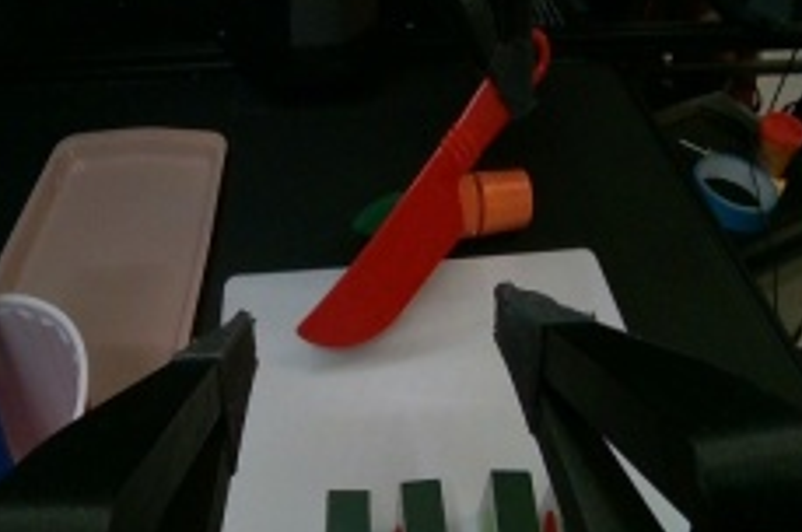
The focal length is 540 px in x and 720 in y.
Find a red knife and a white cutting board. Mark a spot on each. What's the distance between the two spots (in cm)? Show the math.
Red knife: at (425, 225), depth: about 33.4 cm
White cutting board: at (436, 393), depth: about 31.8 cm
Gap in the image plane: about 7.5 cm
Depth gap = 33.4 - 31.8 = 1.6 cm
Straight-line distance = sqrt(gap in the image plane^2 + depth gap^2) = sqrt(7.5^2 + 1.6^2) = 7.7 cm
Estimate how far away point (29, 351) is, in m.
0.24
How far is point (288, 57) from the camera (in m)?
0.49
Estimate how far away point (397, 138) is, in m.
0.46
